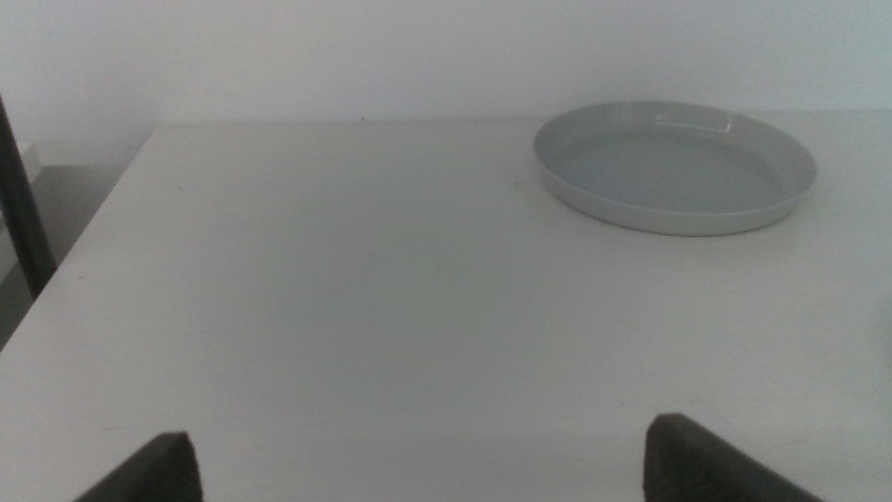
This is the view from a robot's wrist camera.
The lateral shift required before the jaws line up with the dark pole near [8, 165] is 22.3 centimeters to the left.
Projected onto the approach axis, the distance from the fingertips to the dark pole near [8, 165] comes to 30.8 centimeters.
